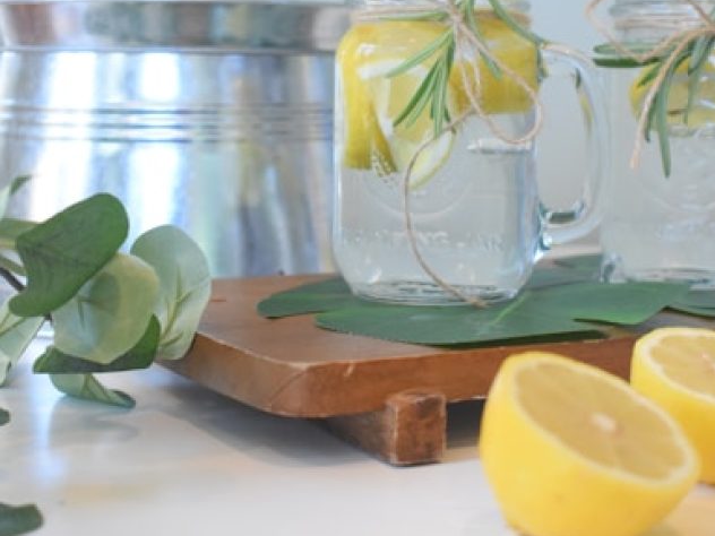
**Question:** Please tell me the depth of the halved lemon at [579, 454] as seen from the camera. Tell me briefly.
**Answer:** Depth: 70.6 centimeters.

**Question:** Along the viewing direction, how far away is the rosemary sprig at [678, 62]? Answer in a sentence.
**Answer:** It's roughly 93.9 centimeters from the lens.

**Question:** How far back from the lens is the mason jar mug at [445, 139]? Tell me briefly.
**Answer:** 90.0 centimeters or so.

**Question:** From where this photo was taken, how far away is the lemon slice in mason jar at [389, 100]? Answer in a sentence.
**Answer:** The lemon slice in mason jar at [389, 100] sits about 90.5 centimeters away.

**Question:** I'd like to know the distance between the rosemary sprig at [678, 62] and the green leaf placemat at [489, 323]. Tell me briefly.
**Answer:** Just about 14.5 centimeters.

**Question:** Please determine how far apart the mason jar mug at [445, 139] and the halved lemon at [579, 454] are. Answer in a sentence.
**Answer:** They're about 22.0 centimeters apart.

**Question:** Depth reading at the spot at [604, 109]? Tell me briefly.
**Answer:** Approximately 97.3 centimeters.

